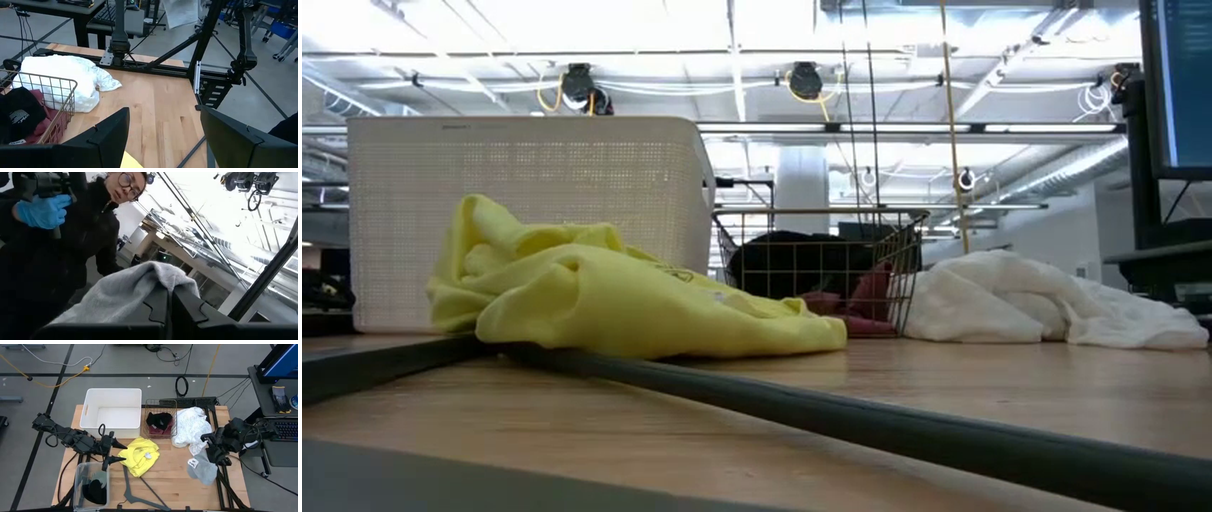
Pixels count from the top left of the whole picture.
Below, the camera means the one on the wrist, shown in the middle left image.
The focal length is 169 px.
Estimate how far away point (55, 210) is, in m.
0.38
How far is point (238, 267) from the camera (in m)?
4.54
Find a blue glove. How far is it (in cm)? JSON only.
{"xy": [42, 212], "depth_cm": 37.8}
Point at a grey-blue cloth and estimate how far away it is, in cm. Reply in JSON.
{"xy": [162, 277], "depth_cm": 9.3}
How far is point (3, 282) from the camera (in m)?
0.52
